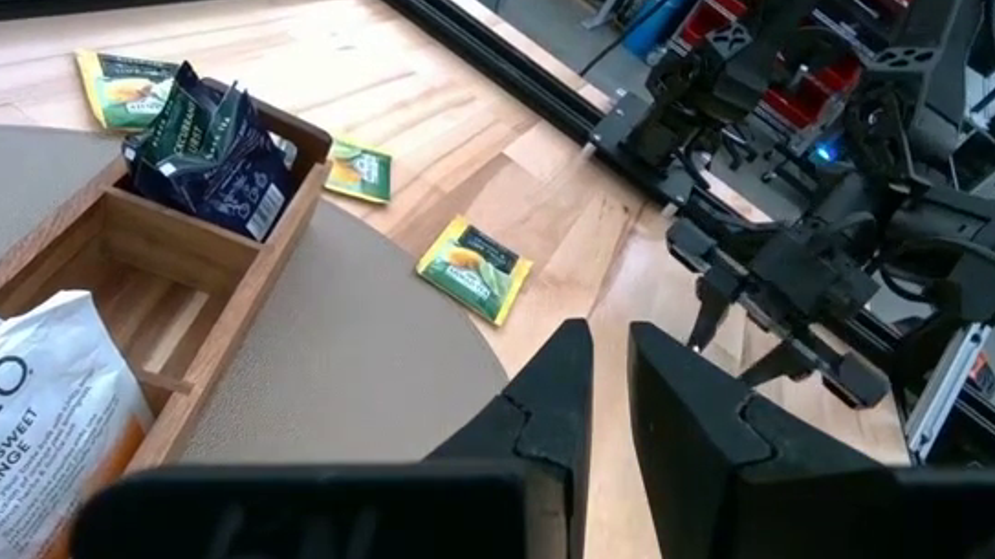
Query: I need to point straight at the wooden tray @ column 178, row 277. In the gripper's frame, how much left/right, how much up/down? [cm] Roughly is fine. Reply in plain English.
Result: To line the gripper up with the wooden tray @ column 178, row 277 in its own frame, it should move 19 cm to the left and 5 cm down.
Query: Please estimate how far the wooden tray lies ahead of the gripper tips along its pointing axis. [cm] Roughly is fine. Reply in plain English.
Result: The wooden tray lies ahead of the gripper tips, along the gripper axis, by 16 cm.
